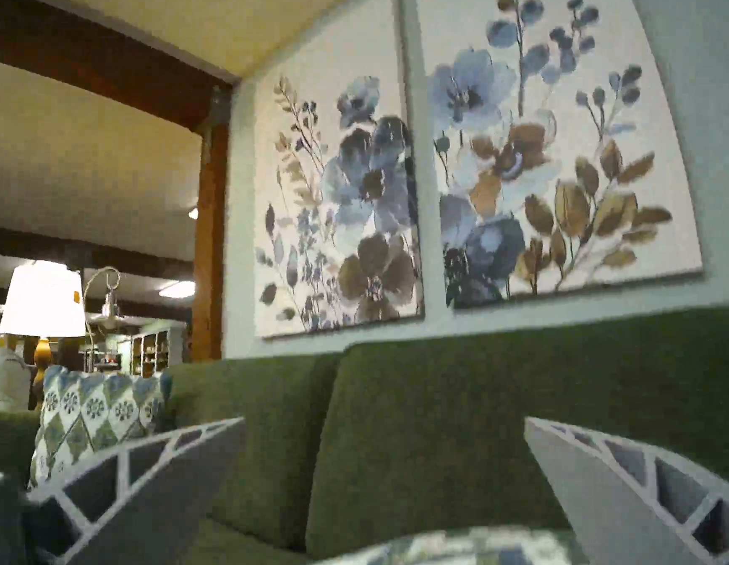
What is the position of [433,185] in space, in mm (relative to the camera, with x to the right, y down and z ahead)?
(205, -295, 1233)

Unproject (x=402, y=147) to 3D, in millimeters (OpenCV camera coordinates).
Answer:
(116, -427, 1295)

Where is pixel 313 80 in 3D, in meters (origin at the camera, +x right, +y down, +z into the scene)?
(-0.208, -0.812, 1.640)

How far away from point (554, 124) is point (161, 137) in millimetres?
2472

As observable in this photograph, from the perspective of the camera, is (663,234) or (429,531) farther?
(663,234)

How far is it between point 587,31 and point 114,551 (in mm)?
1263

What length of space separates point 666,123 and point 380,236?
0.824m

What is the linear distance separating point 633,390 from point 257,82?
79.18 inches

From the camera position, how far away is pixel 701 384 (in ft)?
1.417

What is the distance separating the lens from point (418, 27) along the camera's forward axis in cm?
135.0

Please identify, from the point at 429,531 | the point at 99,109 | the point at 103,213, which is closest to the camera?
the point at 429,531

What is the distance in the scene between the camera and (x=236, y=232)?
1.972 metres

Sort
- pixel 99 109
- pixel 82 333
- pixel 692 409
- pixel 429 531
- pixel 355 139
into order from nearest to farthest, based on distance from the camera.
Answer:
pixel 692 409, pixel 429 531, pixel 355 139, pixel 82 333, pixel 99 109

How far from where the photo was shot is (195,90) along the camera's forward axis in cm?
208.7

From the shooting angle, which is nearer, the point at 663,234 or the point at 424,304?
the point at 663,234

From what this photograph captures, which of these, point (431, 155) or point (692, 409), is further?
point (431, 155)

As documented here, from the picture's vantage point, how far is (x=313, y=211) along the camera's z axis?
154.4cm

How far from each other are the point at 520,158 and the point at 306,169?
852 millimetres

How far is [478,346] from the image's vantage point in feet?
2.260

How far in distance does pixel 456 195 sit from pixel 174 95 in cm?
165.0

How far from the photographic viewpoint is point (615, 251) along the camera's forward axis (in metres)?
0.850

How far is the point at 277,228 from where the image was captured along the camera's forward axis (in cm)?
168.1

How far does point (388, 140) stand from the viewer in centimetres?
133.6
